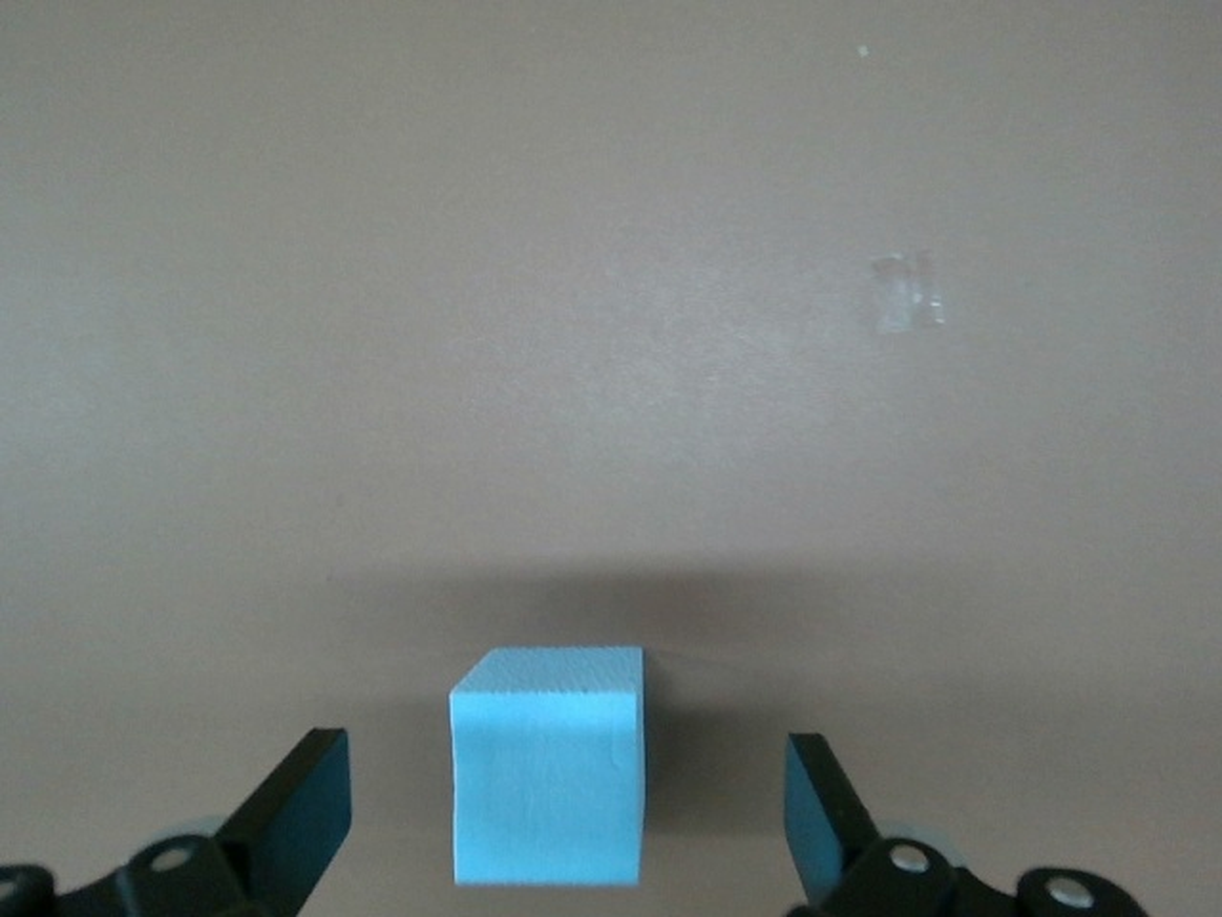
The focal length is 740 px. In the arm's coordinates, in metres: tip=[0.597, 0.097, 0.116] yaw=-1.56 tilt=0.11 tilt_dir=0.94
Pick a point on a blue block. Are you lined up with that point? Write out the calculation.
Blue block: pixel (545, 717)
Going straight down, the gripper lands at: (593, 684)
Gap right in the image ≈ -0.013 m
Gap up in the image ≈ -0.007 m
Image right, in the arm's axes = (cos(yaw), sin(yaw)) = (cos(-1.56), sin(-1.56)) = (0.011, -1.000)
Image up, in the arm's axes = (-sin(yaw), cos(yaw)) = (1.000, 0.011)
Move = gap right * image right + gap up * image up = -0.013 * (0.011, -1.000) + (-0.007) * (1.000, 0.011) = (-0.007, 0.013) m
New position = tip + move = (0.597, 0.097) + (-0.007, 0.013) = (0.590, 0.110) m
Distance to move = sqrt((-0.007)^2 + 0.013^2) = 0.015 m
Lined up (within 0.02 m)? 0.015 < 0.02, so yes
